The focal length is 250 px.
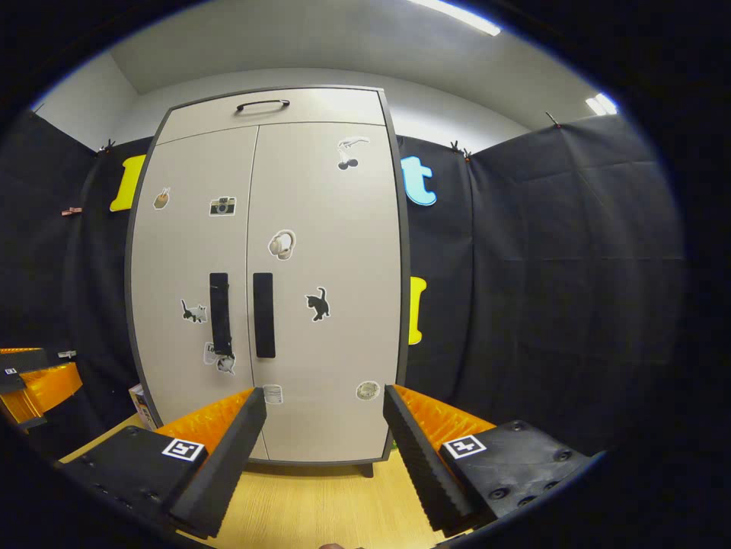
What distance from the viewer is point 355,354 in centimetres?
38.8

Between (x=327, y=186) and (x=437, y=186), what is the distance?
95.1cm

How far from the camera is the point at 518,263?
835 millimetres

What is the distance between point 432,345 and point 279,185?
1.090 m

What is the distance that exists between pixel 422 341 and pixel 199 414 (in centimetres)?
114.6

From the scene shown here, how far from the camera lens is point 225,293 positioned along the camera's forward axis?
12.58 inches

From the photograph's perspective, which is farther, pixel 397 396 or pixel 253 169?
pixel 253 169

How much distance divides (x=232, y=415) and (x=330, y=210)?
1.169 ft

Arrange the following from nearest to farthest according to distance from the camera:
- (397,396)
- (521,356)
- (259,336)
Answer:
(397,396)
(259,336)
(521,356)

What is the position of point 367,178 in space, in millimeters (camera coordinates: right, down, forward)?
(9, -191, 399)

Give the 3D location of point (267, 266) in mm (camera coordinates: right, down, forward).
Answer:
(-155, -15, 364)

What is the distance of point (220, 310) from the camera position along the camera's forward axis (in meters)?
0.316

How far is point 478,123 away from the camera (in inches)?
52.79

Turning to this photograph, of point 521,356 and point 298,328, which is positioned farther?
point 521,356

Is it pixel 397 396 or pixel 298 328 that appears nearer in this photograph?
pixel 397 396

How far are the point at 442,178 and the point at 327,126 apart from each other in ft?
3.065

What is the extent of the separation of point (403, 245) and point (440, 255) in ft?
2.721

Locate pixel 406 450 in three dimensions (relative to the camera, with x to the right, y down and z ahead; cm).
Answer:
(2.6, 9.8, 9.1)

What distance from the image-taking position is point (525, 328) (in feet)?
2.532

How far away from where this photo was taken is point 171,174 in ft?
1.086

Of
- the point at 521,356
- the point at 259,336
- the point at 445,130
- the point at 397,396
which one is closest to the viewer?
the point at 397,396

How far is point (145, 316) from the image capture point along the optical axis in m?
0.316

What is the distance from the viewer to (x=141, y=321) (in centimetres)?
31.3
